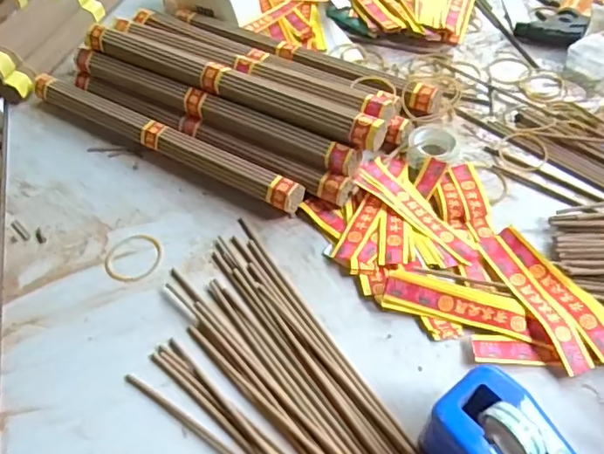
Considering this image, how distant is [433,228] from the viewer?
0.435 m

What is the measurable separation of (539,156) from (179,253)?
320 mm

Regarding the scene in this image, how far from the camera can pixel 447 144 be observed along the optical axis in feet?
1.594

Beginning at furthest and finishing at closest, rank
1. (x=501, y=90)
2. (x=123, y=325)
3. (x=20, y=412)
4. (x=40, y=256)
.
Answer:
(x=501, y=90)
(x=40, y=256)
(x=123, y=325)
(x=20, y=412)

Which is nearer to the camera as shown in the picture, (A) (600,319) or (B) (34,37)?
(A) (600,319)

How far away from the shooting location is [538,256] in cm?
41.0

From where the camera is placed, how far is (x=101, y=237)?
1.504 feet

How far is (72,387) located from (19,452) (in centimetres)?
4.9

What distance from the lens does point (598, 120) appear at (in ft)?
1.664

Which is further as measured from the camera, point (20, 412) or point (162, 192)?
point (162, 192)

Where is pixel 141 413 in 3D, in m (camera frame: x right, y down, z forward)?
(-0.105, 0.122, 0.362)

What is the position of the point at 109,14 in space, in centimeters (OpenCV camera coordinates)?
(-23.0, -25.4, 65.9)

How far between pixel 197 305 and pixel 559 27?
47.1 cm

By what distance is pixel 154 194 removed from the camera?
48.6 centimetres

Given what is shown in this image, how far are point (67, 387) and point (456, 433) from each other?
256 millimetres

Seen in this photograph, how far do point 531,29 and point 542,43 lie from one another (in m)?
0.022

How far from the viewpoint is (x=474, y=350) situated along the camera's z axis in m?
0.368

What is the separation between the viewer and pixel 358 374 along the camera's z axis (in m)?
0.370

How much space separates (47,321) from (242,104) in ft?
0.789

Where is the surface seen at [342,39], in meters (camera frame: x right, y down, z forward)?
(0.045, -0.207, 0.609)

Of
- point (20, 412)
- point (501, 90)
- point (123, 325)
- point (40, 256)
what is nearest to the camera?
point (20, 412)

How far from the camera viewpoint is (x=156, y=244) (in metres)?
0.447
